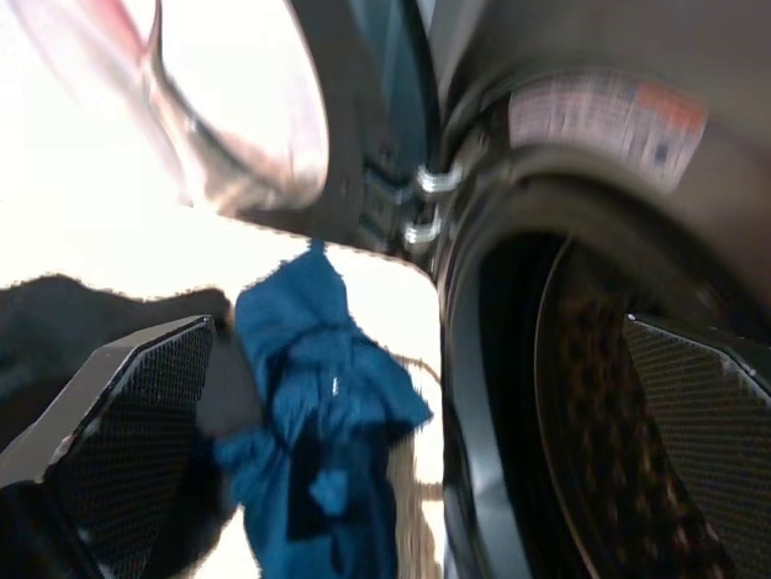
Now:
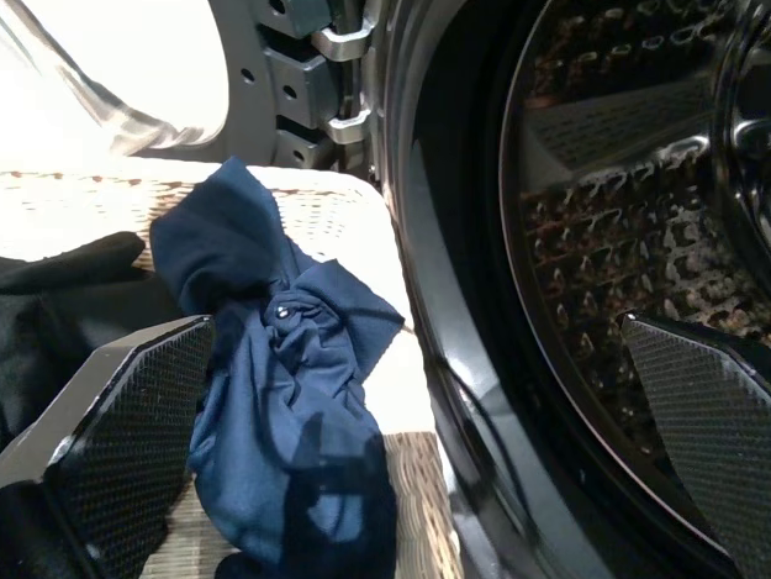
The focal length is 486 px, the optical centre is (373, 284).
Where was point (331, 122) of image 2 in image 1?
[406, 231]
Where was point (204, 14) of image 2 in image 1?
[322, 135]
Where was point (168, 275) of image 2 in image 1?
[248, 338]
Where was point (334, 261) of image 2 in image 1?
[386, 348]
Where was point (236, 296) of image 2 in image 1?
[299, 365]
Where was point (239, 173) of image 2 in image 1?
[321, 257]
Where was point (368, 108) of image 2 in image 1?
[440, 226]
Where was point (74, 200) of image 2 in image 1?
[180, 250]
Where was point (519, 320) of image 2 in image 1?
[532, 423]
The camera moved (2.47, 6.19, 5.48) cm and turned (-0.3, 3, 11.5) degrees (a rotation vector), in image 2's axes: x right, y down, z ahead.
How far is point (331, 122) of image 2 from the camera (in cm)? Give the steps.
Same point in image 1: (406, 231)
Lens distortion: small
Without the rotation = (406, 231) rotated by (0.3, -3, -11.5) degrees = (369, 226)
Parallax in y = 226 - 122 = 104 px
Pixels from centre = 226 - 284 = -58 px
Depth = (focal length * move down - pixels from centre * move ahead) / parallax = (486 * 6.19 - (-58) * 5.48) / 104 = (3008.34 - (-317.84)) / 104 = 3326.18 / 104 = 32.0 cm
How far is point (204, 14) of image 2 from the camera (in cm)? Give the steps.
Same point in image 1: (322, 135)
Lens distortion: small
Without the rotation = (322, 135) rotated by (0.3, -3, -11.5) degrees = (267, 147)
Parallax in y = 147 - 14 = 133 px
Pixels from centre = 147 - 284 = -137 px
Depth = (focal length * move down - pixels from centre * move ahead) / parallax = (486 * 6.19 - (-137) * 5.48) / 133 = (3008.34 - (-750.76)) / 133 = 3759.1 / 133 = 28.3 cm
